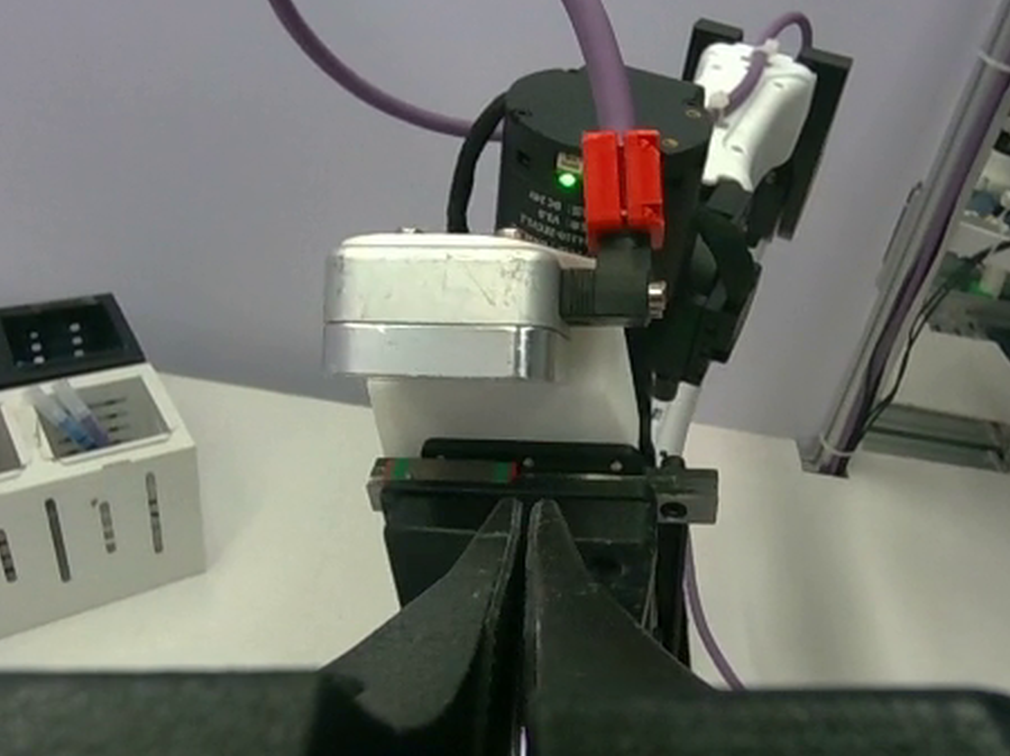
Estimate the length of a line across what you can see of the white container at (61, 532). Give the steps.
True size ≈ 16.2 cm
Edges: (10, 391), (55, 618)
Apparent size = √((55 − 10)² + (618 − 391)²) = 231 px
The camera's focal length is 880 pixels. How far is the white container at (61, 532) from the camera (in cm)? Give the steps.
Depth = focal length × true size ÷ apparent size = 880 × 16.2 ÷ 231 = 61.7 cm
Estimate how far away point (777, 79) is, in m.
0.448
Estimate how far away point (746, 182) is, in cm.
37.2
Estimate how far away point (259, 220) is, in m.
0.825
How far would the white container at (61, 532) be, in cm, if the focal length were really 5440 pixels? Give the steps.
Depth = focal length × true size ÷ apparent size = 5440 × 16.2 ÷ 231 = 381.5 cm
